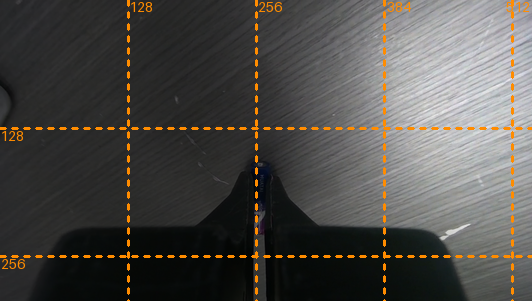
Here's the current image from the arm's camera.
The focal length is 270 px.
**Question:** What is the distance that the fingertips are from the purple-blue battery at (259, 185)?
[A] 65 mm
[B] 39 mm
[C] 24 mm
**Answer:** C

